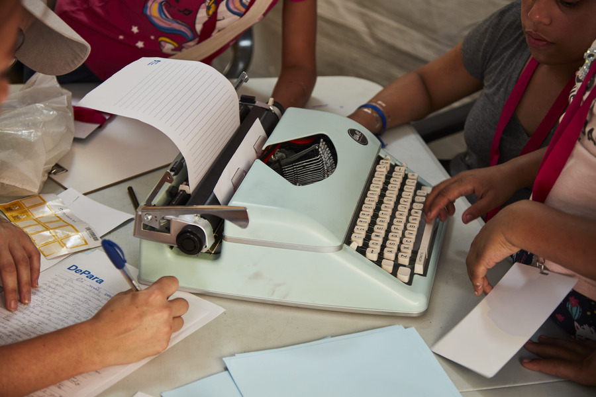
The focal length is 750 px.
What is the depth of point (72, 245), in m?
0.875
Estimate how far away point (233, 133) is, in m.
0.865
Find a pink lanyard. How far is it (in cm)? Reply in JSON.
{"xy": [541, 127], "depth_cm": 98.3}
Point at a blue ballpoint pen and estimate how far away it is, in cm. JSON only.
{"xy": [118, 261], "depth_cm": 71.4}
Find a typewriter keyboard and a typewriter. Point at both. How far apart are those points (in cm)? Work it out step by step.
Typewriter keyboard: pixel (393, 221), depth ≈ 84.7 cm
Typewriter: pixel (298, 223), depth ≈ 76.3 cm
Gap in the image plane ≈ 10.6 cm
Depth gap = 84.7 - 76.3 = 8.4 cm
Total distance = √(gap in the image plane² + depth gap²) = √(10.6² + 8.4²) = 13.5 cm
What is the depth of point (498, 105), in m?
1.075
